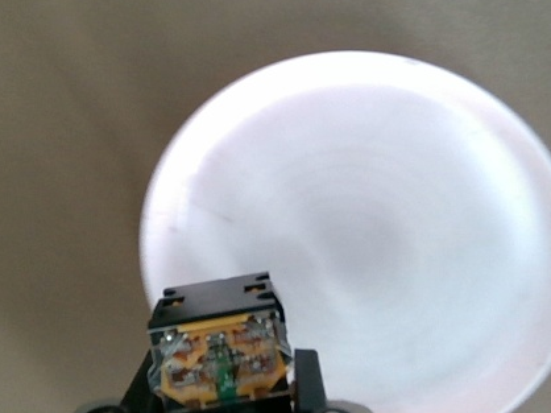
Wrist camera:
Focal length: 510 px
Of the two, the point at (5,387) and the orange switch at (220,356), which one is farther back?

point at (5,387)

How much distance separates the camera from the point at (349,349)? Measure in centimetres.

24.3

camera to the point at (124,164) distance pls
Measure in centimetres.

24.8

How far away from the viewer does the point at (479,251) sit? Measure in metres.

0.217

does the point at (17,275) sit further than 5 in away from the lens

Yes.

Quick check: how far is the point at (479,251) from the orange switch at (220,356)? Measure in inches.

5.4

